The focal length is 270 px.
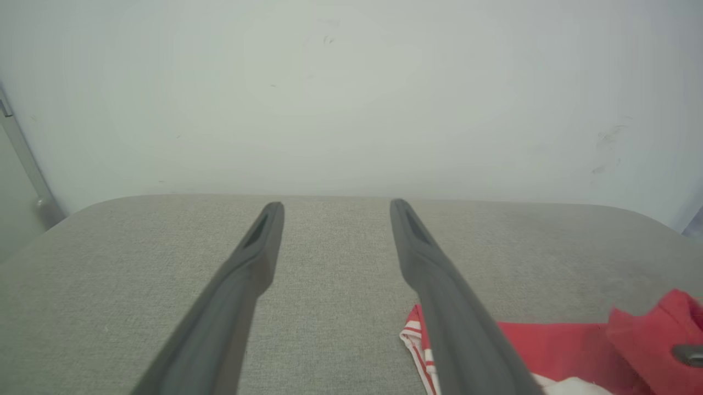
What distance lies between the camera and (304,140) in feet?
1.997

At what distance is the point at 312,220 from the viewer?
0.407m

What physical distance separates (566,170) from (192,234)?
0.864 meters

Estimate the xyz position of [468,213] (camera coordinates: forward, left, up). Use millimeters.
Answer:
(459, -203, -45)

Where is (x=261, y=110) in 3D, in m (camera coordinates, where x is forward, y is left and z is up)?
(0.572, 0.187, 0.163)

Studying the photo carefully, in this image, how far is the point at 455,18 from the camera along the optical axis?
1.705 feet

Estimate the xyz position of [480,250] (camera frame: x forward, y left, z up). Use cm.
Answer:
(36.6, -17.8, -8.7)

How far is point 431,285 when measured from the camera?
0.070m

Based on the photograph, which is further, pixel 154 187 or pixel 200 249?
pixel 154 187

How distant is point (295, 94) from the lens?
56.3 centimetres

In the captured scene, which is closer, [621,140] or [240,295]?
[240,295]

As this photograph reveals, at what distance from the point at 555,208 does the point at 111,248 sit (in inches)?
28.31

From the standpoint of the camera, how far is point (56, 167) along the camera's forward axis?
606 mm

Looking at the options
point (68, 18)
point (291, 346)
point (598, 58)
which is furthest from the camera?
point (598, 58)

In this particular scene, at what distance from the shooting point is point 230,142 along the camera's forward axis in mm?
601

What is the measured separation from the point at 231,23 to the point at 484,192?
696 millimetres

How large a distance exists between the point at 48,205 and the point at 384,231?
0.828m

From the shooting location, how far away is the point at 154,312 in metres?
0.251

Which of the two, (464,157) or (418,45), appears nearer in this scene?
(418,45)

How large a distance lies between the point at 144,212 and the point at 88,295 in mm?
169

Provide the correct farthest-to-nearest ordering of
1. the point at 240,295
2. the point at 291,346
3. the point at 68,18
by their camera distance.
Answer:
the point at 68,18, the point at 291,346, the point at 240,295

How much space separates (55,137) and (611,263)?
3.506 feet

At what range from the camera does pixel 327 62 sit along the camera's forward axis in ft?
1.766
